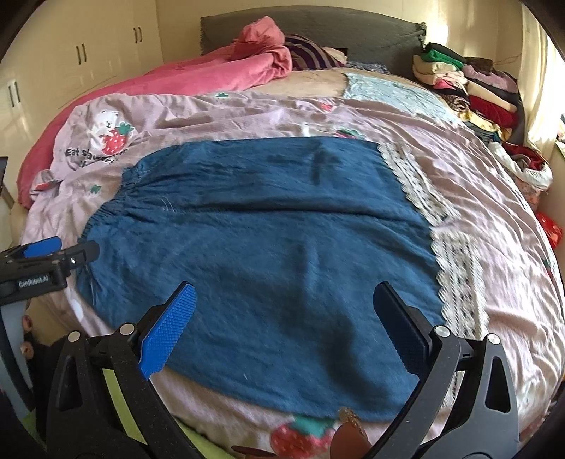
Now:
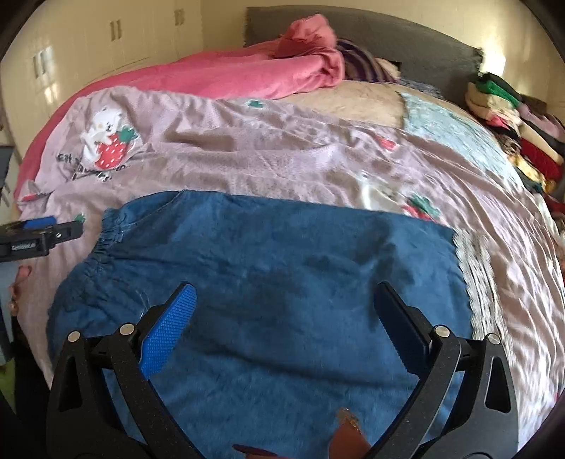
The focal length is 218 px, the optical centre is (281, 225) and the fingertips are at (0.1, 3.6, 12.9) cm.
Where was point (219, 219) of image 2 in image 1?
[210, 153]
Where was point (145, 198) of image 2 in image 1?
[155, 153]
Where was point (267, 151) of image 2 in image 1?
[236, 118]
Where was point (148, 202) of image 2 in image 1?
[158, 155]
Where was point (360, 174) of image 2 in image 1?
[303, 123]
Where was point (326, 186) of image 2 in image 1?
[278, 131]
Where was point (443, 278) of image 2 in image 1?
[369, 165]
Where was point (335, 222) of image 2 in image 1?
[284, 143]
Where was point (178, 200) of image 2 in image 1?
[180, 149]
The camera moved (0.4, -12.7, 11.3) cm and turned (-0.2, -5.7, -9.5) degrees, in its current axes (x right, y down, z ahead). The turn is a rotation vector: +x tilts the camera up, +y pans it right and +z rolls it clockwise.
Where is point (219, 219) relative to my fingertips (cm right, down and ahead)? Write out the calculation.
Same point in image 1: (210, 153)
Lens distortion: too large to triangulate
Depth: about 22.2 cm
Right of the camera: about -6.6 cm
Down from the camera: about -0.6 cm
From the fingertips = (right, down, depth) - fingertips = (-6.6, -0.6, 22.2) - (0.1, 3.6, 12.9) = (-6.7, -4.2, 9.3) cm
Between the fingers? no
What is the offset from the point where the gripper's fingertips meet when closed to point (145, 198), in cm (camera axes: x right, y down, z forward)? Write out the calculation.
Same point in image 1: (155, 153)
Lens distortion: too large to triangulate
Depth: about 23.0 cm
Right of the camera: about -16.9 cm
Down from the camera: about -3.4 cm
From the fingertips = (right, down, depth) - fingertips = (-16.9, -3.4, 23.0) - (0.1, 3.6, 12.9) = (-17.0, -7.0, 10.1) cm
Between the fingers? no
